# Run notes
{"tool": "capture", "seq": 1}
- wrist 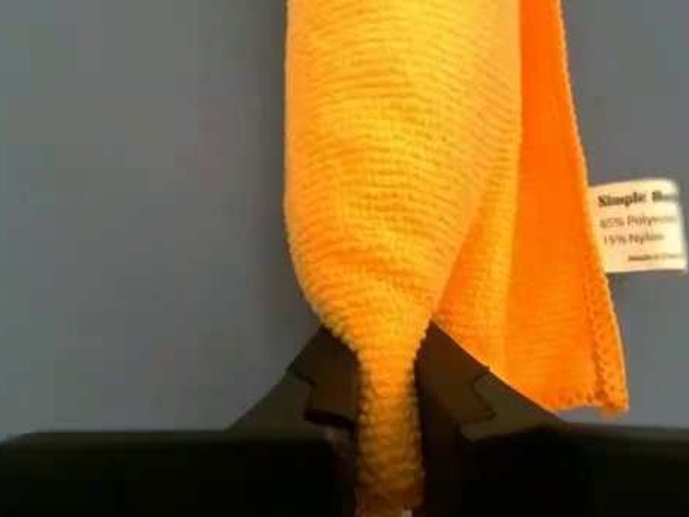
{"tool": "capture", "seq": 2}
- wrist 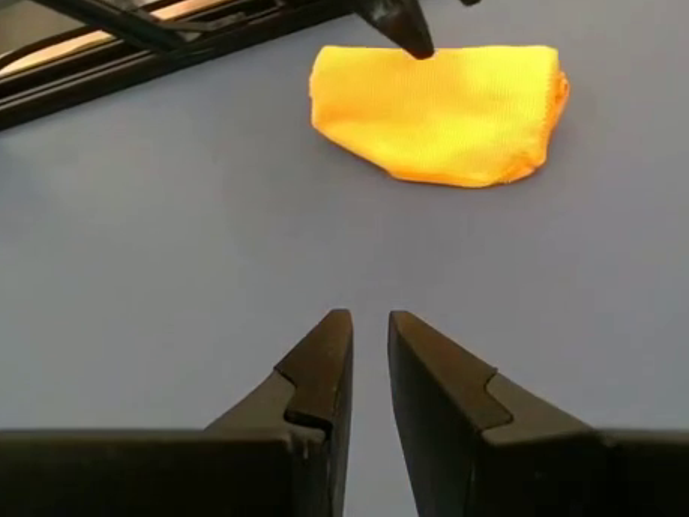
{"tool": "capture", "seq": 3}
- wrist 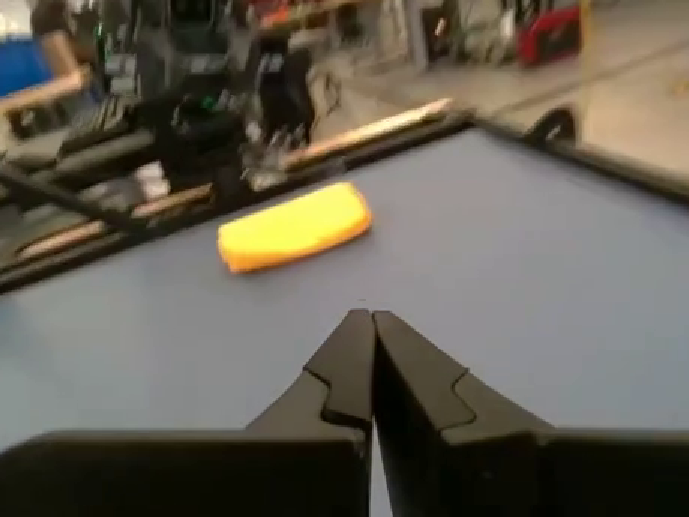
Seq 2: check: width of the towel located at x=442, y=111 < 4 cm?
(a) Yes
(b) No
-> b
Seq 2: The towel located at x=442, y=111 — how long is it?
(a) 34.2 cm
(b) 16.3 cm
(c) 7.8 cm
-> b
